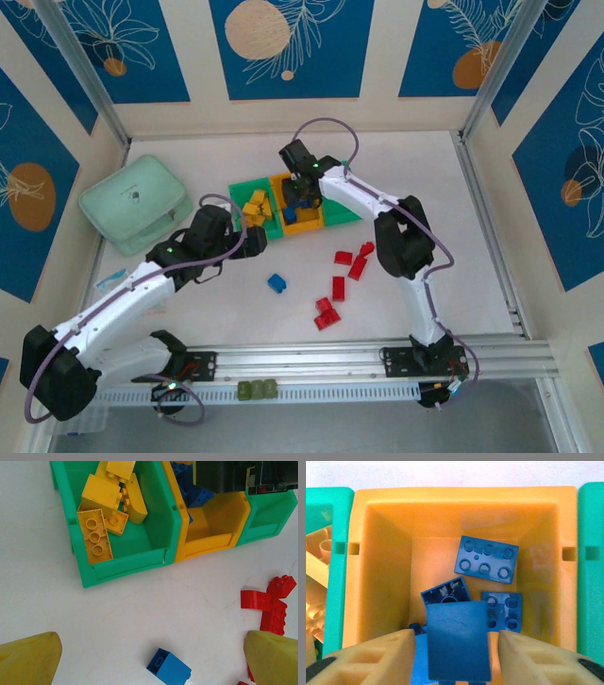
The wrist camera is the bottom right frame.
the orange bin @ (376, 554) above/below tool axis (wrist cam) - 3.3 centimetres up
the orange bin @ (376, 554) L/R of the gripper - Left
the orange bin @ (376, 554) along-axis offset from the jaw tips - 3.5 centimetres
the blue brick @ (457, 641) separation from fingertips - 0.7 centimetres
